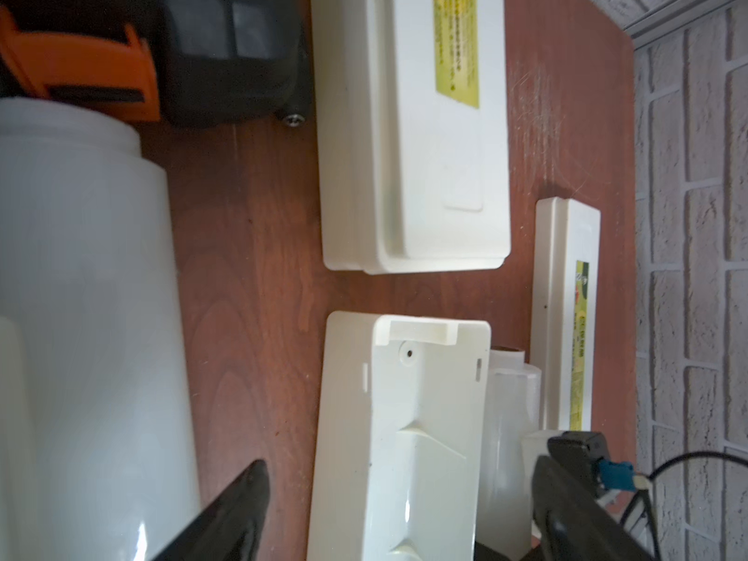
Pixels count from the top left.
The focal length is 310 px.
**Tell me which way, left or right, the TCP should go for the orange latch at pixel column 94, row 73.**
Left, I think.

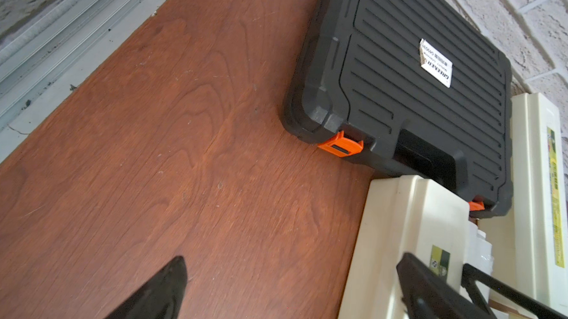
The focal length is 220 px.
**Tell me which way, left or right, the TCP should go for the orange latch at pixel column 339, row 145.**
Right, I think.

